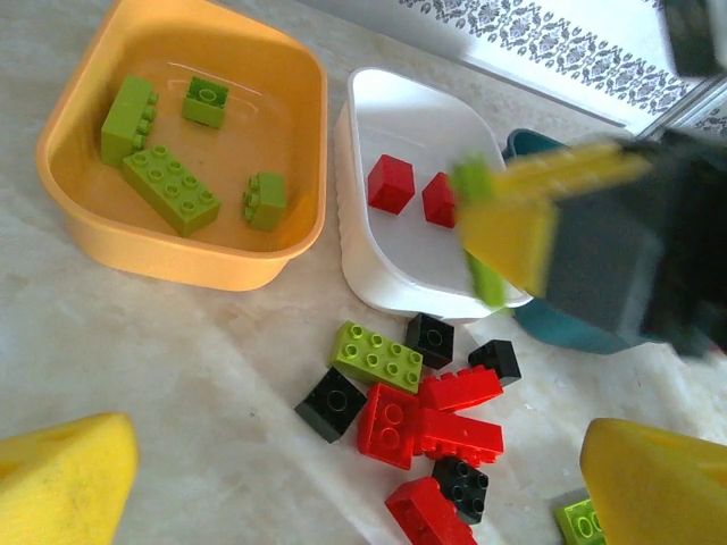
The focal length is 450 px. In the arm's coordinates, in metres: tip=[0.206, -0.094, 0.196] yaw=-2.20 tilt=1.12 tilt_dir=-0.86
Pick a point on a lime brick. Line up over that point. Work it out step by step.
Lime brick: at (127, 125)
Spot straight below the gripper: (201, 526)
Offset right in the picture ≈ -0.103 m
Offset up in the picture ≈ 0.232 m
Picture right, in the arm's axes = (cos(yaw), sin(yaw)) = (cos(-2.20), sin(-2.20)) = (-0.589, -0.808)
Picture up, in the arm's axes = (-sin(yaw), cos(yaw)) = (0.808, -0.589)
Move = offset right × picture right + offset up × picture up = -0.103 × (-0.589, -0.808) + 0.232 × (0.808, -0.589) = (0.248, -0.053) m
Goal = tip + move = (0.206, -0.094) + (0.248, -0.053) = (0.454, -0.147) m
Distance to move = √(0.248² + (-0.053)²) = 0.254 m
Lined up to begin with (within 0.02 m)? 0.254 ≥ 0.02, so no
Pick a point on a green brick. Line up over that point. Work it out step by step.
Green brick: at (155, 173)
Spot straight below the gripper: (201, 526)
Offset right in the picture ≈ -0.078 m
Offset up in the picture ≈ 0.206 m
Picture right, in the arm's axes = (cos(yaw), sin(yaw)) = (cos(-2.20), sin(-2.20)) = (-0.589, -0.808)
Picture up, in the arm's axes = (-sin(yaw), cos(yaw)) = (0.808, -0.589)
Move = offset right × picture right + offset up × picture up = -0.078 × (-0.589, -0.808) + 0.206 × (0.808, -0.589) = (0.212, -0.058) m
Goal = tip + move = (0.206, -0.094) + (0.212, -0.058) = (0.418, -0.152) m
Distance to move = √(0.212² + (-0.058)²) = 0.220 m
Lined up to begin with (within 0.02 m)? 0.220 ≥ 0.02, so no
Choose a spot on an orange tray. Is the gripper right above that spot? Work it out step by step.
Orange tray: at (165, 42)
Spot straight below the gripper: (201, 526)
Offset right in the picture ≈ -0.107 m
Offset up in the picture ≈ 0.348 m
Picture right, in the arm's axes = (cos(yaw), sin(yaw)) = (cos(-2.20), sin(-2.20)) = (-0.589, -0.808)
Picture up, in the arm's axes = (-sin(yaw), cos(yaw)) = (0.808, -0.589)
Move = offset right × picture right + offset up × picture up = -0.107 × (-0.589, -0.808) + 0.348 × (0.808, -0.589) = (0.344, -0.119) m
Goal = tip + move = (0.206, -0.094) + (0.344, -0.119) = (0.550, -0.213) m
Distance to move = √(0.344² + (-0.119)²) = 0.364 m
Lined up (within 0.02 m)? 0.364 ≥ 0.02, so no
